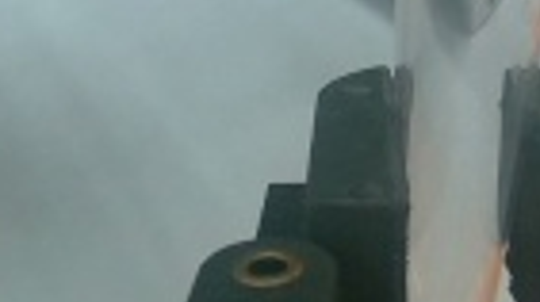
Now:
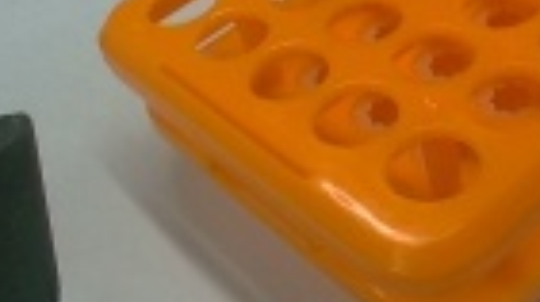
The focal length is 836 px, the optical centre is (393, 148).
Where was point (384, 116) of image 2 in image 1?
out of view
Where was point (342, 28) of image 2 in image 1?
out of view
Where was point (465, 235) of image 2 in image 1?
out of view
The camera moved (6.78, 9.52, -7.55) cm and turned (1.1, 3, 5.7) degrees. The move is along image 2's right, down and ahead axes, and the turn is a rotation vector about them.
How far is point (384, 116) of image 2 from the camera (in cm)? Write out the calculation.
Match in image 1: out of view, so can't triangulate
Depth by eye ≈ 17.8 cm
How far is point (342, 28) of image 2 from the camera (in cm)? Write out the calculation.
Match in image 1: out of view, so can't triangulate
Depth by eye ≈ 19.7 cm
